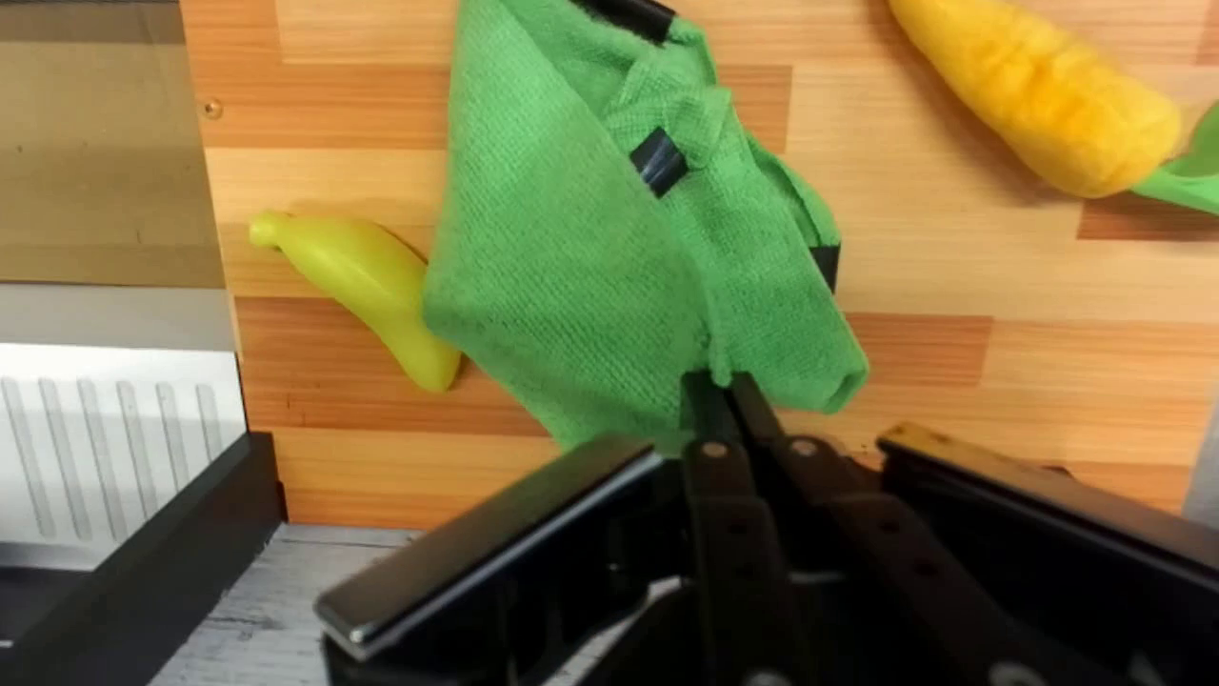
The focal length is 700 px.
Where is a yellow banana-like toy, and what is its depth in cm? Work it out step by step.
Pixel: (362, 286)
Edge pixels: (347, 308), (405, 241)
Size in the image = sqrt((405 - 347)**2 + (308 - 241)**2) = 89 px
Real size ~ 3.4 cm
Depth = focal length * real size / size in the image = 700 * 3.4 / 89 = 26.7 cm
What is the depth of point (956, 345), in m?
0.27
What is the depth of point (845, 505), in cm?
10.1
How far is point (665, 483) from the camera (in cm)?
12.1
